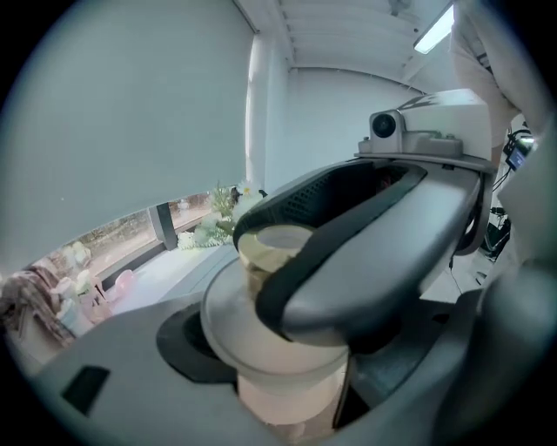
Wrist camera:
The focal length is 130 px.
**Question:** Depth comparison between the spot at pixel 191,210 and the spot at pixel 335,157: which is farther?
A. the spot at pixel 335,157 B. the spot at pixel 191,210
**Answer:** A.

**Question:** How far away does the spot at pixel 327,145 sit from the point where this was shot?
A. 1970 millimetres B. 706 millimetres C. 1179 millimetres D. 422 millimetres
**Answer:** A.

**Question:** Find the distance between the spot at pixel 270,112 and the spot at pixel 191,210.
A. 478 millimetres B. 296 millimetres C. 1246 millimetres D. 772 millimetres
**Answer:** C.

